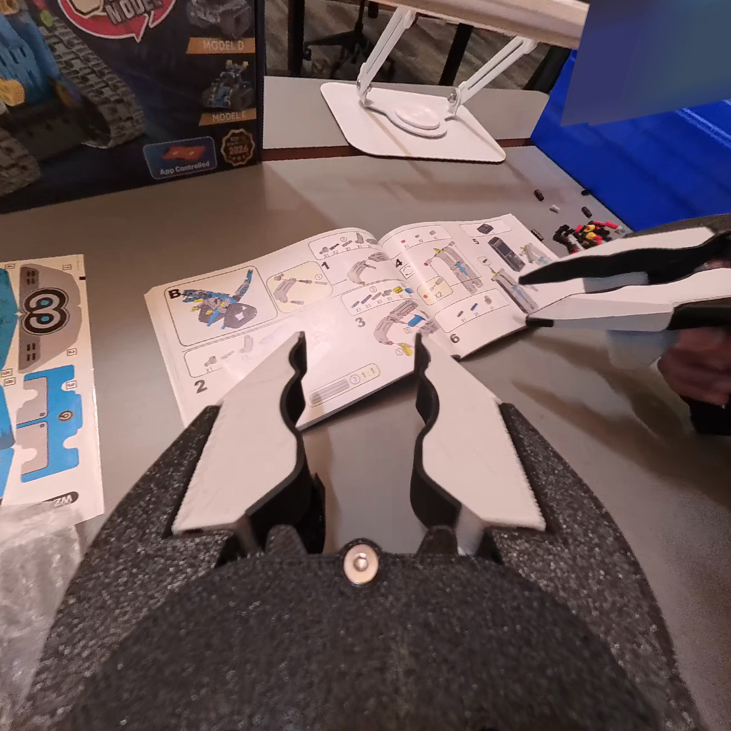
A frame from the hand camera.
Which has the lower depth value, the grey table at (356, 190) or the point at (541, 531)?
the point at (541, 531)
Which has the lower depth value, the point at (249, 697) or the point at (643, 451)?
the point at (249, 697)
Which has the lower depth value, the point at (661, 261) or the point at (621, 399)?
the point at (661, 261)
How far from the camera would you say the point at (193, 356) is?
about 182 millimeters
